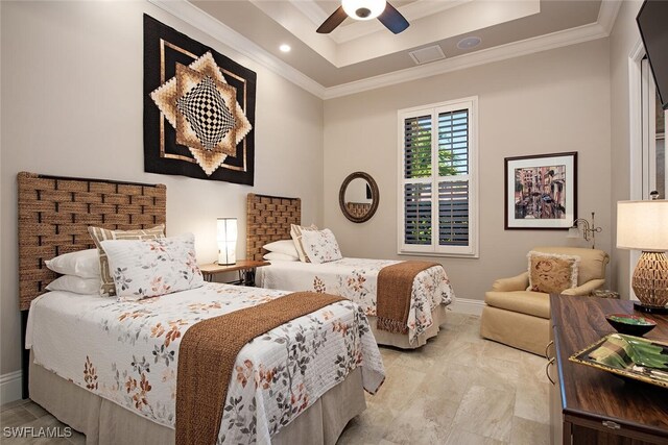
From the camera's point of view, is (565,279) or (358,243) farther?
(358,243)

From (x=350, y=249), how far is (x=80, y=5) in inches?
153

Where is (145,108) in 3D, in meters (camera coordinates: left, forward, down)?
(1.59, 2.91, -0.96)

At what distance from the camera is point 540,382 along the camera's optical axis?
8.11 feet

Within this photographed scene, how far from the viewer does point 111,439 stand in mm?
1629

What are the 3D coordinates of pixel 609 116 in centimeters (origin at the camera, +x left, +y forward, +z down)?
(-281, 351, -109)

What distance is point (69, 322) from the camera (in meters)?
1.84

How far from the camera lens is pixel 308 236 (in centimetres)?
401

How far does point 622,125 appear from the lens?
2986 mm

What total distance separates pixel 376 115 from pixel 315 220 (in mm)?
1759

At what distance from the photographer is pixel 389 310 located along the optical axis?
3045mm

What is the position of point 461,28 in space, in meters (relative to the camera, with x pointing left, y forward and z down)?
(-1.36, 3.67, -2.07)

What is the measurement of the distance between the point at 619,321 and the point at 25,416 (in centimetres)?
310

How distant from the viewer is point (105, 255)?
84.0 inches

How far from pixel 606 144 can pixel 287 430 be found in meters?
4.00

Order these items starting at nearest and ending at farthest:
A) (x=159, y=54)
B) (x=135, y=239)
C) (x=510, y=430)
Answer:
(x=510, y=430), (x=135, y=239), (x=159, y=54)

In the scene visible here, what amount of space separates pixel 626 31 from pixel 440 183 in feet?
7.18

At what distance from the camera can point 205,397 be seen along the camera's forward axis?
129 cm

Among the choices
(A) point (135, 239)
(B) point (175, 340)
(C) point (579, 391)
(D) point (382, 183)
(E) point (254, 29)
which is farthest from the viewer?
(D) point (382, 183)

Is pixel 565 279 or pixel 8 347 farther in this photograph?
pixel 565 279

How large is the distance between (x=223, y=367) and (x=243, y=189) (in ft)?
9.46

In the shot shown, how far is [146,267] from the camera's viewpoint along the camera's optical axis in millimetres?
2129
